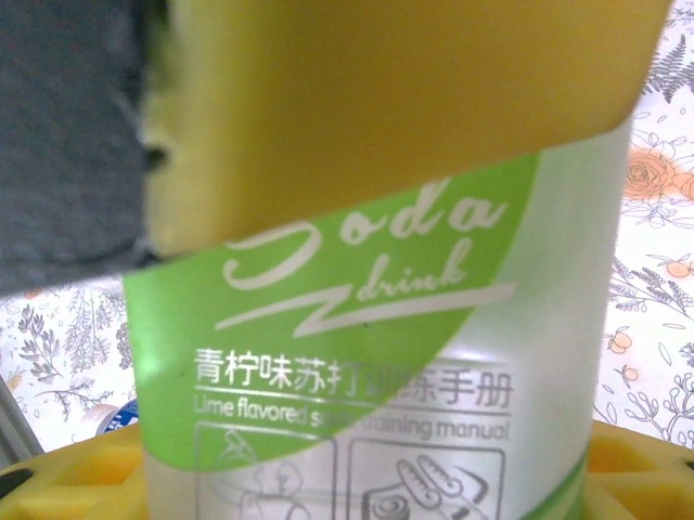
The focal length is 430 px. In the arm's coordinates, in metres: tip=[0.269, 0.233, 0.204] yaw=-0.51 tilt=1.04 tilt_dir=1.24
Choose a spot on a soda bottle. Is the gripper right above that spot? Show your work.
Soda bottle: at (381, 358)
Spot straight below the gripper: (355, 420)
Error right in the image ≈ 0.017 m
Error up in the image ≈ -0.002 m
Image right, in the arm's axes = (cos(yaw), sin(yaw)) = (cos(-0.51), sin(-0.51)) = (0.873, -0.488)
Image up, in the arm's axes = (-sin(yaw), cos(yaw)) = (0.488, 0.873)
Move = error right * image right + error up * image up = 0.017 * (0.873, -0.488) + (-0.002) * (0.488, 0.873) = (0.014, -0.010) m
New position = tip + move = (0.269, 0.233) + (0.014, -0.010) = (0.283, 0.223) m
Distance to move = sqrt(0.014^2 + (-0.010)^2) = 0.017 m
Lined up (within 0.02 m)? 0.017 < 0.02, so yes
